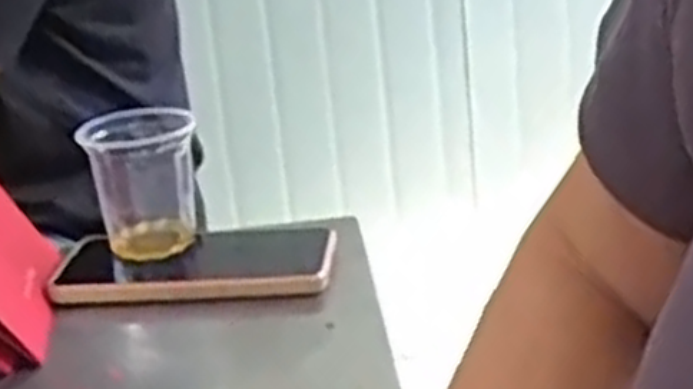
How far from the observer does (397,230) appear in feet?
1.976

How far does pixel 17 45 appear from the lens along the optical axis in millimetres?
928

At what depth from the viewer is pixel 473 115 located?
2.062 ft

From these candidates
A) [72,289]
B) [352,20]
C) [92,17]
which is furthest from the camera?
[92,17]

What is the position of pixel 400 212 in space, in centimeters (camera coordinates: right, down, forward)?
(3.0, 1.0, 60.5)

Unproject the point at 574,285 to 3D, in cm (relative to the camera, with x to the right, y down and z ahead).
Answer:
(7.5, 3.0, 35.5)

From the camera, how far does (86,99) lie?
102.5cm

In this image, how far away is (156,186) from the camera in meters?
0.678

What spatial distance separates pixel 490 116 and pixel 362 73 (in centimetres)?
10.2

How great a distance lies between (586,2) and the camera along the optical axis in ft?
2.185

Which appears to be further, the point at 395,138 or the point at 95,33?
the point at 95,33

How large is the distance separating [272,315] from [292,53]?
160 millimetres

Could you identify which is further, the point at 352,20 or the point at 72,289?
the point at 72,289

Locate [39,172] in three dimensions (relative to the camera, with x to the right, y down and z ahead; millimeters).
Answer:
(-288, -21, 1003)

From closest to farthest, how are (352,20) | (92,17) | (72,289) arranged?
1. (352,20)
2. (72,289)
3. (92,17)

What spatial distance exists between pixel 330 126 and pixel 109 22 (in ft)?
1.791

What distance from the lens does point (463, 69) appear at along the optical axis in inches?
24.33

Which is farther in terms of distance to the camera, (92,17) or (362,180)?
(92,17)

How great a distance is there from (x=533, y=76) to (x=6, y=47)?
49.0 centimetres

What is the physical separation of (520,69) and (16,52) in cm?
48.7

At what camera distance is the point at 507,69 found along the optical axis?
638 mm

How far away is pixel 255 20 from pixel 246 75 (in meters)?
0.026

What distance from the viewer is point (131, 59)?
1070 mm
